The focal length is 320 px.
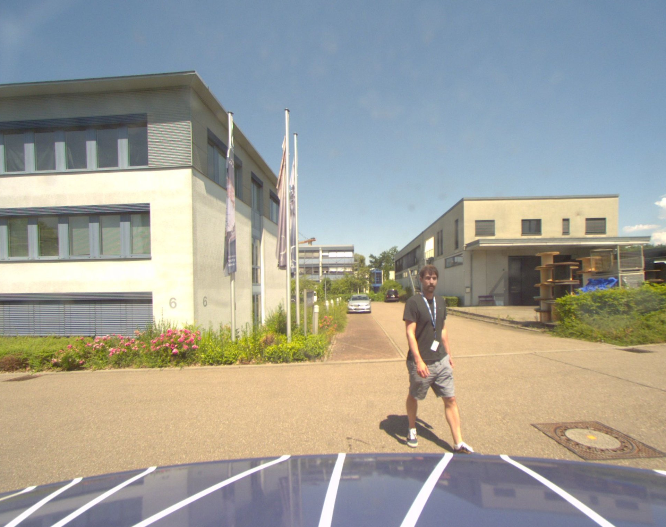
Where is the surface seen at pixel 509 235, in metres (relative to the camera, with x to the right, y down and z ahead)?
(14.69, -2.26, 26.21)

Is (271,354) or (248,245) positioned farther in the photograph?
(248,245)

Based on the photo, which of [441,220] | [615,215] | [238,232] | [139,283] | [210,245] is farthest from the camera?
[441,220]

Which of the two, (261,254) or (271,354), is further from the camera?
(261,254)

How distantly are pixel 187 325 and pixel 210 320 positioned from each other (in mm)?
1220

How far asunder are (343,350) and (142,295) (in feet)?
25.4

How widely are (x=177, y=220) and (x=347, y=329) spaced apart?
7.95 m

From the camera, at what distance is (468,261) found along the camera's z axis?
26338mm

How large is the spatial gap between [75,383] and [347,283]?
43404mm

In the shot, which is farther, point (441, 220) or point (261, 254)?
point (441, 220)

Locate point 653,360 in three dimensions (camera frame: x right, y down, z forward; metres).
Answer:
(6.96, 2.10, 6.46)

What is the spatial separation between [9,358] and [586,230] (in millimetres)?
34412

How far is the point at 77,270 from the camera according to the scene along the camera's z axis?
12.0m

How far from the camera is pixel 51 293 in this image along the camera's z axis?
12055 millimetres

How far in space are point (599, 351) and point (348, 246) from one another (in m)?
52.8

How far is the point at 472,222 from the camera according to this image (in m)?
26.5

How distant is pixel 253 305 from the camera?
17.0 metres

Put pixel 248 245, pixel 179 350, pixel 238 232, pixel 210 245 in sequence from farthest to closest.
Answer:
pixel 248 245
pixel 238 232
pixel 210 245
pixel 179 350

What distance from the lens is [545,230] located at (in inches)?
1024

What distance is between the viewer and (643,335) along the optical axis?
26.8 ft

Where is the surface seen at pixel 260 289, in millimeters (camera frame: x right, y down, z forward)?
(-4261, 1584, 18643)

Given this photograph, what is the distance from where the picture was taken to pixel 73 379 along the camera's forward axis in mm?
7300

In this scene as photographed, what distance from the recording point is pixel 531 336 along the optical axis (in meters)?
10.5
